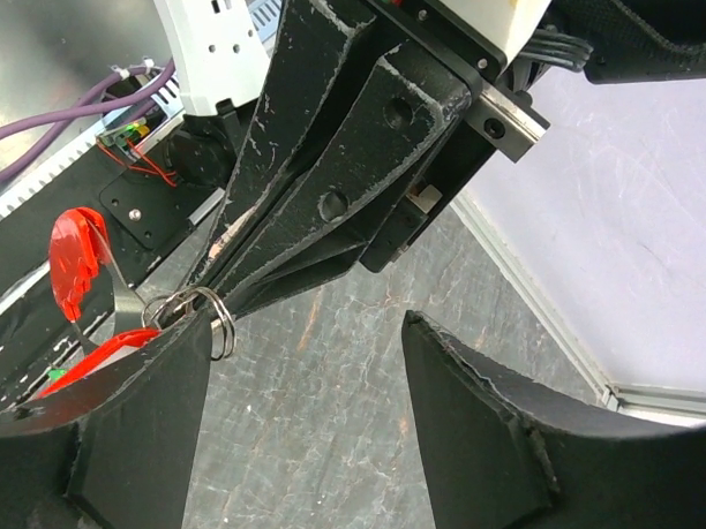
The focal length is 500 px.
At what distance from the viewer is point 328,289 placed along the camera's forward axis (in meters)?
0.557

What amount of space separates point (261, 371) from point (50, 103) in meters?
0.316

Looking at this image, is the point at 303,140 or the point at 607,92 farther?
the point at 607,92

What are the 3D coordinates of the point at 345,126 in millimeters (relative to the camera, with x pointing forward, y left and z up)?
(128, 2, 36)

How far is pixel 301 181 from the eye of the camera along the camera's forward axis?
5.57 inches

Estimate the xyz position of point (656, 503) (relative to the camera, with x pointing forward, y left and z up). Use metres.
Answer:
(0.049, -0.028, -0.022)

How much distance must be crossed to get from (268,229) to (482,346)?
1.929 ft

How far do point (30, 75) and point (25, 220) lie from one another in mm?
127

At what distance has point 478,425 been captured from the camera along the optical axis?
0.087m

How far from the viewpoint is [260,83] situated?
14.20 inches

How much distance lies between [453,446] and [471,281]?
60.3 cm

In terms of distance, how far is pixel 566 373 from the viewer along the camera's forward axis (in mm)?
783

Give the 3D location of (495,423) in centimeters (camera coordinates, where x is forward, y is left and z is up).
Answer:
(7.9, -2.2, -2.5)

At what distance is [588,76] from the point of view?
0.181m

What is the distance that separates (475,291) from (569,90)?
269 mm

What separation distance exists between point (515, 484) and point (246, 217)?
0.342ft

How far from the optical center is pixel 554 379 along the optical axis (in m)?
0.765

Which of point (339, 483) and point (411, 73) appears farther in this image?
point (339, 483)

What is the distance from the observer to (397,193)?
0.153m

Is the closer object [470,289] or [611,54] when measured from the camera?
[611,54]

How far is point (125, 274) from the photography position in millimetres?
435

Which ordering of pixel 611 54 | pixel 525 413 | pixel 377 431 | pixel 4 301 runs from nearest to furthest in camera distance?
pixel 525 413, pixel 611 54, pixel 4 301, pixel 377 431

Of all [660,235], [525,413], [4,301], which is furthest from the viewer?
[660,235]
